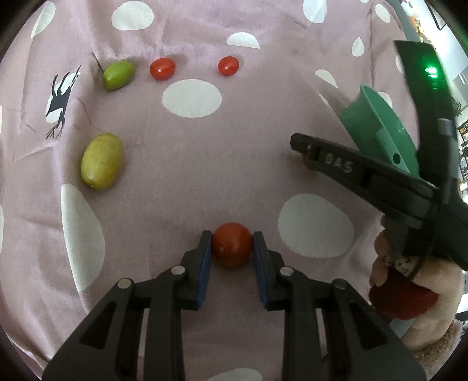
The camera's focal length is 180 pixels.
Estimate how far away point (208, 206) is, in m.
0.136
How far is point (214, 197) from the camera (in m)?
0.140
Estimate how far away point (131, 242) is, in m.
0.107
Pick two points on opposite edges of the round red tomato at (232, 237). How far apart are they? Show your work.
Physical size ~ 3.0 cm
Edge pixels: (232, 222), (232, 266)
Size in the image = 266 - 222 = 44 px
